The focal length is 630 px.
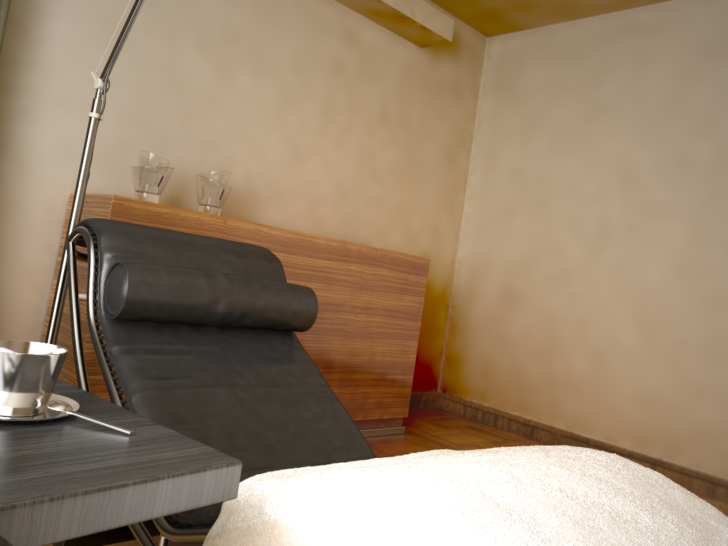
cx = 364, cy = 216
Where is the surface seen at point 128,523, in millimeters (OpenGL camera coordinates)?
(-232, -303, -619)

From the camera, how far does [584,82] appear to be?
369cm

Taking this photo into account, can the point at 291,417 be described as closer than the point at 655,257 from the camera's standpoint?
Yes

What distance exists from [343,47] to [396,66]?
42 centimetres

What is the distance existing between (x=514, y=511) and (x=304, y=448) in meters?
0.74

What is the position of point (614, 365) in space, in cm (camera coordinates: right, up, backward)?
(131, -77, -327)

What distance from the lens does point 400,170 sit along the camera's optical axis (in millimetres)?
3718

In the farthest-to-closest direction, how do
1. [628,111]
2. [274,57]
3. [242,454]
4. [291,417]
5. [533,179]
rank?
[533,179] → [628,111] → [274,57] → [291,417] → [242,454]

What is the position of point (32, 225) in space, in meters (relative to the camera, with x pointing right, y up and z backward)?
(-1.24, -0.03, -2.35)

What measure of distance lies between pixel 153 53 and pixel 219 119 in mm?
399

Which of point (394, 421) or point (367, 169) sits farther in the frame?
point (367, 169)

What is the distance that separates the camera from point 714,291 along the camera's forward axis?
9.85 ft

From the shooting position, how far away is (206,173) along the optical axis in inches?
98.5

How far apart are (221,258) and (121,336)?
0.39m

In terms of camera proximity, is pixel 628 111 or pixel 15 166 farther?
pixel 628 111

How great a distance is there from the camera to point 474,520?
702 mm

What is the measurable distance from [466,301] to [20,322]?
256 centimetres

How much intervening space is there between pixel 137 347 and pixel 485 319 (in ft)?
9.19

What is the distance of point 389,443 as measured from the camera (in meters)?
2.94

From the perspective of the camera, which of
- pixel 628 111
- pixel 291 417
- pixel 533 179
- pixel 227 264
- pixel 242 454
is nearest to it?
pixel 242 454

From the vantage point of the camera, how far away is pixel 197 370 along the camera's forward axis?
4.74ft

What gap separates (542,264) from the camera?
12.0ft

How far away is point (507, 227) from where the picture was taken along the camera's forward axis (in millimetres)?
3888
